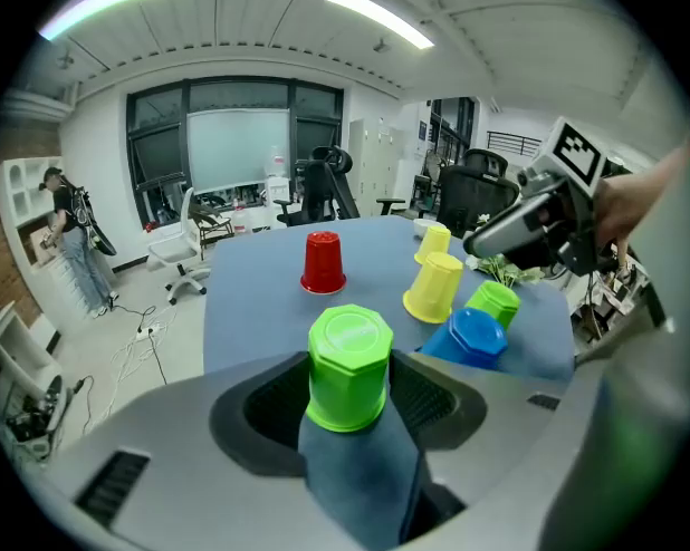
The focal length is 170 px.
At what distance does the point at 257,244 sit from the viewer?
0.385 meters

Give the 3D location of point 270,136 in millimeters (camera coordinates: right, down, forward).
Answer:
(-1209, -2243, 2123)

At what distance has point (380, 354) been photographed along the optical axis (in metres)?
0.096

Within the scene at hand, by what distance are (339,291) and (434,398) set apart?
0.201m

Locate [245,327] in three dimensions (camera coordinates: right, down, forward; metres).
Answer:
(-0.123, 0.064, 0.186)

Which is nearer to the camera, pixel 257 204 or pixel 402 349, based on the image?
pixel 402 349

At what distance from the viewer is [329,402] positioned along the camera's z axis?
0.104m

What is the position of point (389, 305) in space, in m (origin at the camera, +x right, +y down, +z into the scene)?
(0.064, 0.043, 0.238)

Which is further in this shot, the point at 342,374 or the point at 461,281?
the point at 461,281

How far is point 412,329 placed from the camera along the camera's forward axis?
0.201 meters

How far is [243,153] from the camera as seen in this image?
2.060 meters

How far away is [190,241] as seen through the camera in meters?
1.055

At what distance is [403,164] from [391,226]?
10.796 feet

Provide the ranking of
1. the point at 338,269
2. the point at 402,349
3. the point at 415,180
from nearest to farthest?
the point at 402,349 → the point at 338,269 → the point at 415,180

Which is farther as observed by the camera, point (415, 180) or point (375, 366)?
point (415, 180)

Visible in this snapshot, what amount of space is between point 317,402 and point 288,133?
3.380m

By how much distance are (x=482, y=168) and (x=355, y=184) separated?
2.344 meters

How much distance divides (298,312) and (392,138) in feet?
11.534

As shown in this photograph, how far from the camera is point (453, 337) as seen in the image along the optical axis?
10.0 centimetres

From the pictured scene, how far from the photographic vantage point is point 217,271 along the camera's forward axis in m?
0.281

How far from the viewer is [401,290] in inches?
10.52

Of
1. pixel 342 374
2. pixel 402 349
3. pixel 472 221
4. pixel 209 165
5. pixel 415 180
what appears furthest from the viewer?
pixel 415 180

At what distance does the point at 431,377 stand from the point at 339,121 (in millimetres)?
3791
